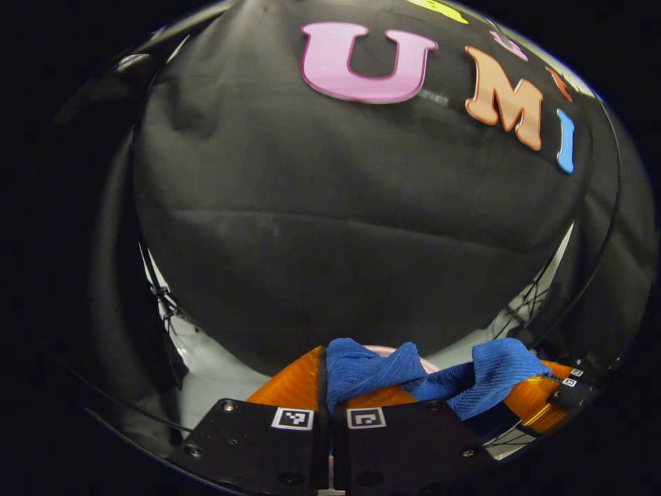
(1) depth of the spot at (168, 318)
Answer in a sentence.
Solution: From the lens, the spot at (168, 318) is about 47 cm away.
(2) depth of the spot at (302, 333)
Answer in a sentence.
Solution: From the lens, the spot at (302, 333) is about 53 cm away.
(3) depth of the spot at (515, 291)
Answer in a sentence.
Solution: From the lens, the spot at (515, 291) is about 57 cm away.
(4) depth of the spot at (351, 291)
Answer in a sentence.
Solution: From the lens, the spot at (351, 291) is about 50 cm away.
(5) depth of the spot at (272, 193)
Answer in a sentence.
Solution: From the lens, the spot at (272, 193) is about 40 cm away.
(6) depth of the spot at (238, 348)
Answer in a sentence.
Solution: From the lens, the spot at (238, 348) is about 55 cm away.
